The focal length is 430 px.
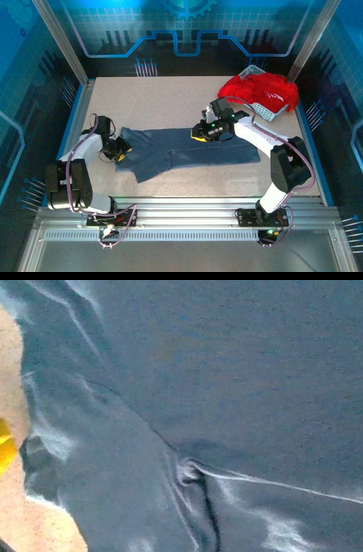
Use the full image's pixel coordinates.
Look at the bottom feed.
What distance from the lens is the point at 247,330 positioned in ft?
0.718

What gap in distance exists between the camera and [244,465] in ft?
0.762

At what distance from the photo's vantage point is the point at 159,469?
289 mm

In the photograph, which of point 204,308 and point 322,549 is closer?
point 322,549

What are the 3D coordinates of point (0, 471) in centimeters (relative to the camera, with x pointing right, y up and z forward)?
(-15.2, -4.7, 37.0)

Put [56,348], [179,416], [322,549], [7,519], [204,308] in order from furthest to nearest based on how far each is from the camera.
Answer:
[7,519] > [56,348] > [179,416] > [204,308] > [322,549]

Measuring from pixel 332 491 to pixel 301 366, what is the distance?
6.0cm

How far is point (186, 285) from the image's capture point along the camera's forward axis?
0.808 feet

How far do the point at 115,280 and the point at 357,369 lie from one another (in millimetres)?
173

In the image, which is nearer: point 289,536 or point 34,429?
point 289,536

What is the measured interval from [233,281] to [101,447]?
17.3 cm

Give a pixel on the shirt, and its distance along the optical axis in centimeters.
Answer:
(353, 363), 17.9 centimeters

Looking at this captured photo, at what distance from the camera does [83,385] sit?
34.2cm

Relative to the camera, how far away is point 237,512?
0.241 m

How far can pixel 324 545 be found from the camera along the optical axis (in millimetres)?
200

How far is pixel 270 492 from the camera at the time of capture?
8.71 inches

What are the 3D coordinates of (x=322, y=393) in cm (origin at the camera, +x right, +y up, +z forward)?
(6.3, 1.0, 19.2)

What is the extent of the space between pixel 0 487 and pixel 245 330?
0.420 metres
